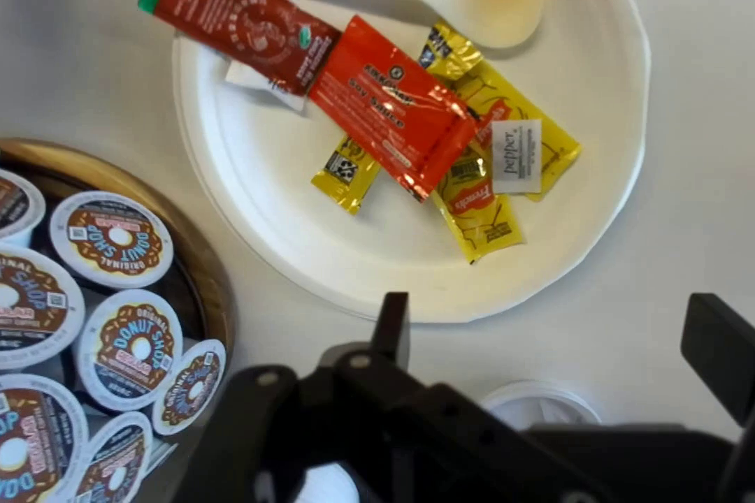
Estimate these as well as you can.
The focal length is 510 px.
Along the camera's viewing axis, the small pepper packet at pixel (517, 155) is 25.9 cm out.
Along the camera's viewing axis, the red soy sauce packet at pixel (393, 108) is 23.6 cm out.
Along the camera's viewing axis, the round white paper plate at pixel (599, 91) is 24.5 cm out.
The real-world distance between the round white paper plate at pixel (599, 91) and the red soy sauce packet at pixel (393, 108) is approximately 9.9 cm.
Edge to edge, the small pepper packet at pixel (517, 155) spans 2.5 cm.
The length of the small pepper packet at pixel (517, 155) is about 3.7 cm.
